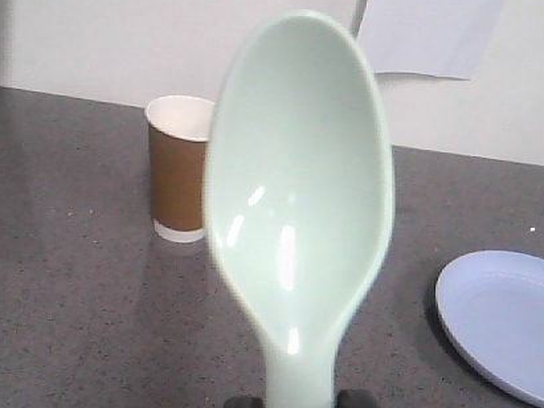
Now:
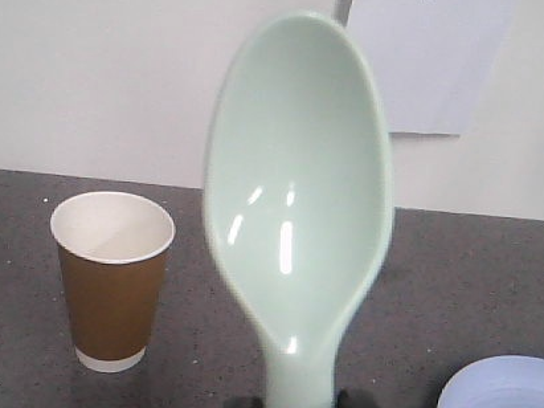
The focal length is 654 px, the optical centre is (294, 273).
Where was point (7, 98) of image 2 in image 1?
[97, 38]
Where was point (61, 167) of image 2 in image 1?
[136, 100]
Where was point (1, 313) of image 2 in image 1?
[96, 197]
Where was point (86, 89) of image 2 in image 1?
[161, 32]
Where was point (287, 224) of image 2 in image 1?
moved
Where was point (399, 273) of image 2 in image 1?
[414, 195]
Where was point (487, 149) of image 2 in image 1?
[495, 97]
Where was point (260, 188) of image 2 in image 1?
moved
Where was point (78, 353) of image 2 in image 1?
[156, 225]
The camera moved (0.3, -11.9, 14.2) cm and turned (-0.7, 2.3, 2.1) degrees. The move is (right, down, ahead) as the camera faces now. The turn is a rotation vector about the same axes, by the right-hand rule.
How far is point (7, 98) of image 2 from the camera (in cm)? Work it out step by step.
In image 1: (97, 38)
Lens distortion: small
With the camera's turn undone = (97, 38) rotated by (0.7, -2.3, -2.1) degrees = (58, 34)
Parallax in y = 34 − 98 = -64 px
Pixels from centre = 34 − 273 = -239 px
Depth = (focal length × move down − pixels from centre × move ahead) / parallax = (654 × (-11.9) − (-239) × 14.2) / (-64) = (-7782.6 − (-3393.8)) / (-64) = -4388.8 / (-64) = 68.6 cm
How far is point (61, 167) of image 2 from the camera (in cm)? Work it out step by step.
In image 1: (136, 100)
Lens distortion: small
With the camera's turn undone = (136, 100) rotated by (0.7, -2.3, -2.1) degrees = (101, 96)
Parallax in y = 96 − 167 = -71 px
Pixels from centre = 96 − 273 = -177 px
Depth = (focal length × move down − pixels from centre × move ahead) / parallax = (654 × (-11.9) − (-177) × 14.2) / (-71) = (-7782.6 − (-2513.4)) / (-71) = -5269.2 / (-71) = 74.2 cm
